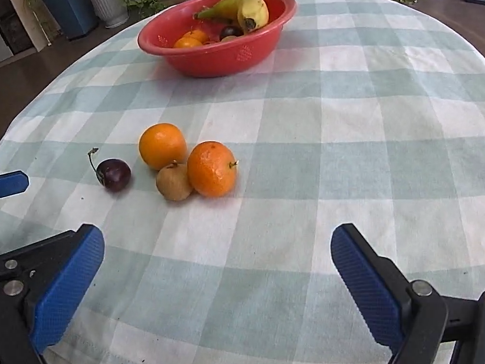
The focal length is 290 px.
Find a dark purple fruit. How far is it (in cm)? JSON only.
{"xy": [113, 172], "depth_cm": 23.1}
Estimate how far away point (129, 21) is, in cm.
218.6
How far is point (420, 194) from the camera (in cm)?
16.5
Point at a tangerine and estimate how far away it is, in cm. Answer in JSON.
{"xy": [211, 165], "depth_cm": 19.5}
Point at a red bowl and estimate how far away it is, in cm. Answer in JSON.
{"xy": [238, 55], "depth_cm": 28.8}
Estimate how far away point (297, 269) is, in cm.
15.8
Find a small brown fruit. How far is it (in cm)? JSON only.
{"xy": [174, 185], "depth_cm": 20.5}
